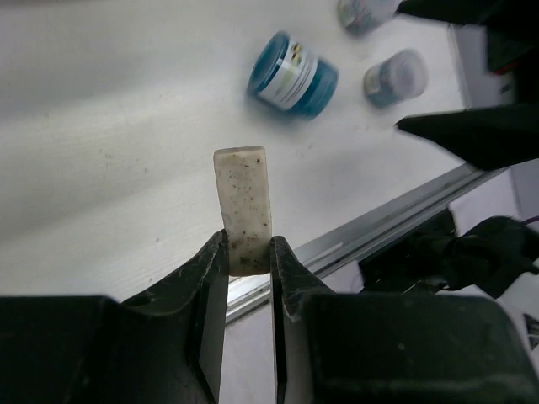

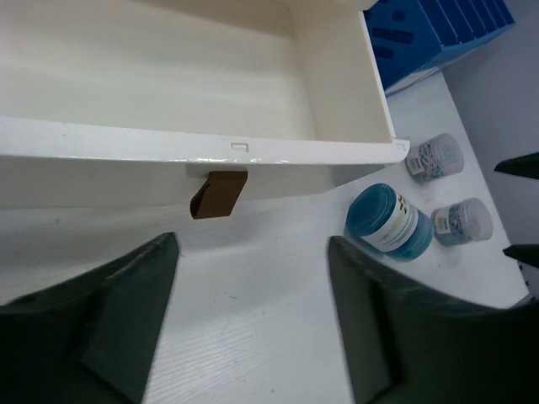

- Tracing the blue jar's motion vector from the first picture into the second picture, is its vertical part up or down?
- down
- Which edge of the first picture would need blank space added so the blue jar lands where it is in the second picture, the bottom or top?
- top
